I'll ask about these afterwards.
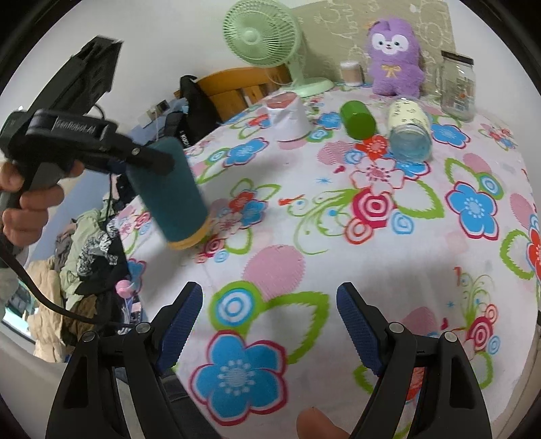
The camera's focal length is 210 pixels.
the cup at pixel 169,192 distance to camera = 17 cm
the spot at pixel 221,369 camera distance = 15 cm
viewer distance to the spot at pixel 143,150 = 13 cm
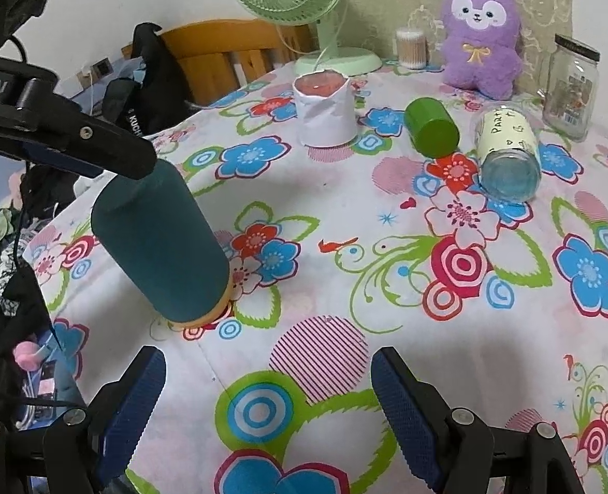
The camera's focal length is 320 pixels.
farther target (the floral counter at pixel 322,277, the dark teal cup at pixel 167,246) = the floral counter
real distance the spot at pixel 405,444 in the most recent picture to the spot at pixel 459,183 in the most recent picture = 26 cm
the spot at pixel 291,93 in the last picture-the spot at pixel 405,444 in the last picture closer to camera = the spot at pixel 405,444 in the last picture
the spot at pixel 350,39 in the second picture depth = 59 cm
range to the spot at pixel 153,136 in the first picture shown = 115 cm
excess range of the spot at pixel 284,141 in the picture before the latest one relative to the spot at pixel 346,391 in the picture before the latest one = 23 cm
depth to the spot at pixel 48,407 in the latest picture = 47 cm
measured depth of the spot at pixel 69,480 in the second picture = 4 cm
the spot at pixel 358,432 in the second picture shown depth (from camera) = 15 cm
